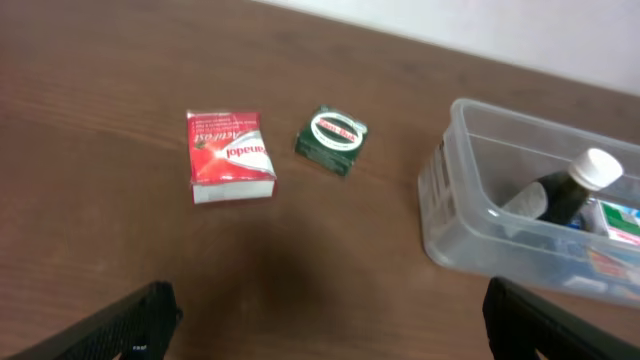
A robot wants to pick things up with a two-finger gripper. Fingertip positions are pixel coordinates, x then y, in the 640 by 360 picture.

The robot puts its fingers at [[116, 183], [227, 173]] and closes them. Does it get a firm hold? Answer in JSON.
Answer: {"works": false, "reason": "finger_hits_object"}

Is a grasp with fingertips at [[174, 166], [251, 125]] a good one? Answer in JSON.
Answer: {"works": true}

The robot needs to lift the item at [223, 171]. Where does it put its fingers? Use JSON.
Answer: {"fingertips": [[176, 148], [269, 145]]}

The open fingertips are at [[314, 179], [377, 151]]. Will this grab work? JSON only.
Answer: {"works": false, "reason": "slips"}

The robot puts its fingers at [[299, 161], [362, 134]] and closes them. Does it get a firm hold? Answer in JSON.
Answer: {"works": true}

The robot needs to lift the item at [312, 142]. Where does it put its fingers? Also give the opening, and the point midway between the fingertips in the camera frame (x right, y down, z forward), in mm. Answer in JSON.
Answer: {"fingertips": [[298, 127], [366, 161]], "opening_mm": 82, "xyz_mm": [10, -39, 351]}

